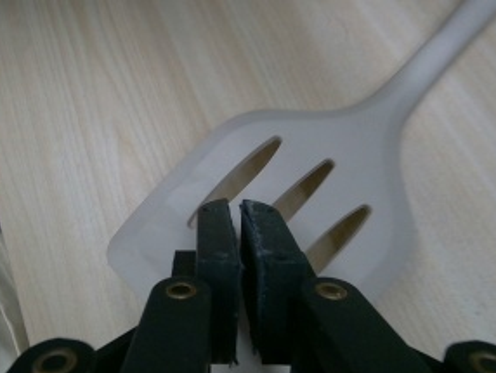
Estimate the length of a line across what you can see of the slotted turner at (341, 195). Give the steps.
Actual span ≈ 6.6 cm
Edge pixels: (299, 112), (386, 284)
Span in pixels = √((386 − 299)² + (284 − 112)²) = 193 px
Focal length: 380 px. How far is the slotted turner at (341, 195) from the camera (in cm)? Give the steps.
Depth = focal length × actual span ÷ span in pixels = 380 × 6.6 ÷ 193 = 13.0 cm
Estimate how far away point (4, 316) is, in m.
0.178
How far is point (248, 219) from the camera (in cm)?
9.4
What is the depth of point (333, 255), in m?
0.131
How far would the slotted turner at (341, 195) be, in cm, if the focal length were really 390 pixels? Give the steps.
Depth = focal length × actual span ÷ span in pixels = 390 × 6.6 ÷ 193 = 13.3 cm
